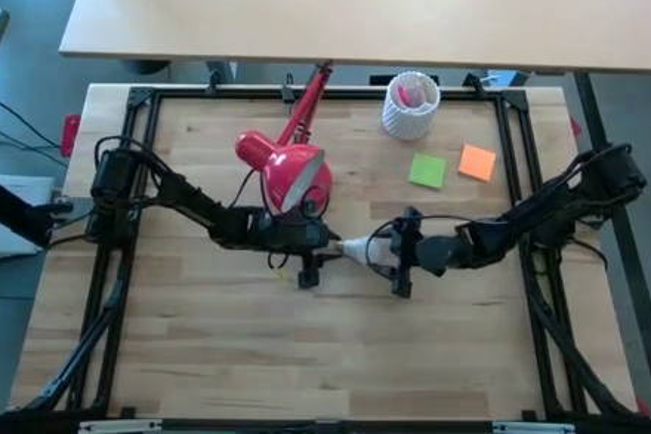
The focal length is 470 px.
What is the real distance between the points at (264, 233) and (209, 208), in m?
0.121
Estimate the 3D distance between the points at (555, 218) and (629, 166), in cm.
22.7
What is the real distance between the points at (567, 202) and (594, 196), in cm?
7.2
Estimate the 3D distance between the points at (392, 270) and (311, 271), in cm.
16.2
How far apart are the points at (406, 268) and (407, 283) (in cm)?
3.0
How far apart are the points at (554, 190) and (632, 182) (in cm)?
10.0
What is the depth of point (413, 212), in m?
0.959
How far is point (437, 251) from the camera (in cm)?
81.8
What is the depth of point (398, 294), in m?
0.901
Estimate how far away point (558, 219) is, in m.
0.865
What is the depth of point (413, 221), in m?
0.954
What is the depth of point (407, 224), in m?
0.961
